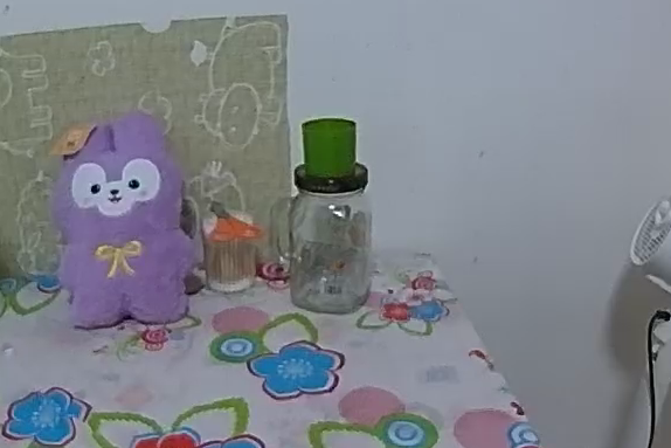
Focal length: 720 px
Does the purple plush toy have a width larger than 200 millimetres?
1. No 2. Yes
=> 1
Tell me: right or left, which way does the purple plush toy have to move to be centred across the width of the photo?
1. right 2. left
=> 1
